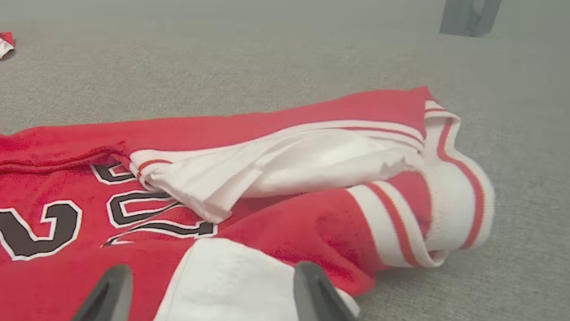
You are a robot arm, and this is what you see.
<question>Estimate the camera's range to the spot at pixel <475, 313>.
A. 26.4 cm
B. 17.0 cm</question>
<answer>B</answer>
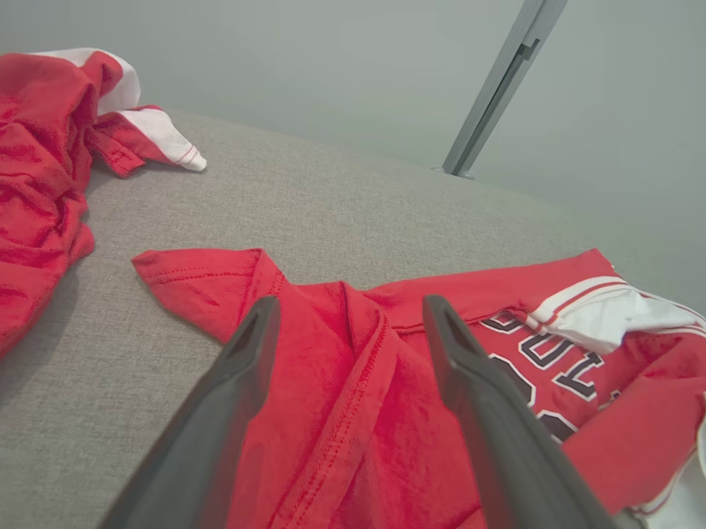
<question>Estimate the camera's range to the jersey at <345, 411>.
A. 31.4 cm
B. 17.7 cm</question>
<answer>B</answer>
